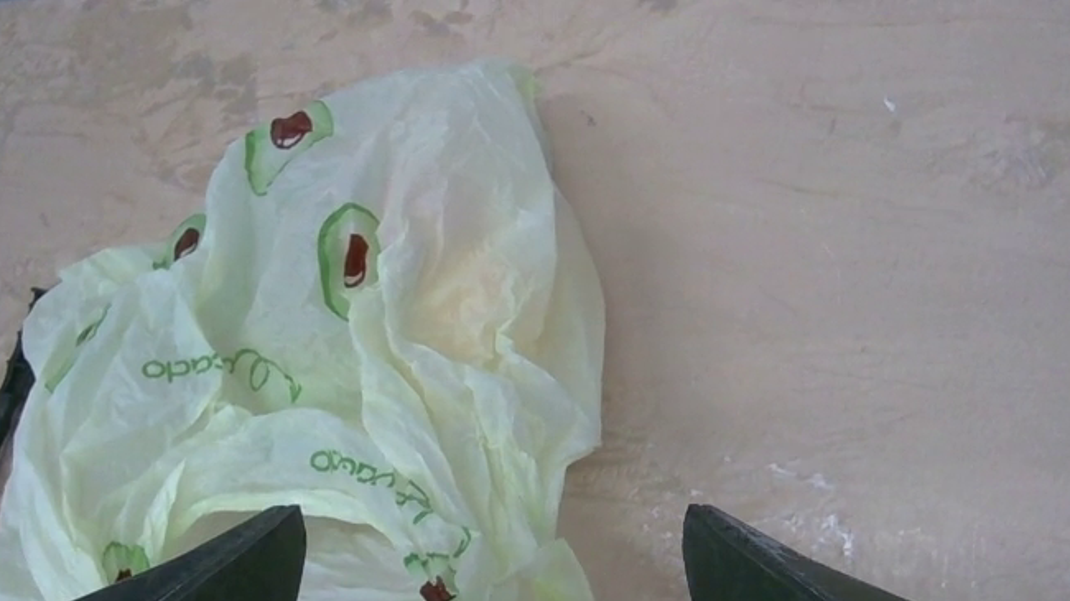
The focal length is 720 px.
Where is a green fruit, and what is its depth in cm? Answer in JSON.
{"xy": [288, 135], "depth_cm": 33.5}
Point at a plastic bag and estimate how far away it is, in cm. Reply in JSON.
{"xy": [328, 358], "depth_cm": 30.5}
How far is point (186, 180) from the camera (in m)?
0.467
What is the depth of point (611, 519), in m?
0.343
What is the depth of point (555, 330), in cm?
29.9
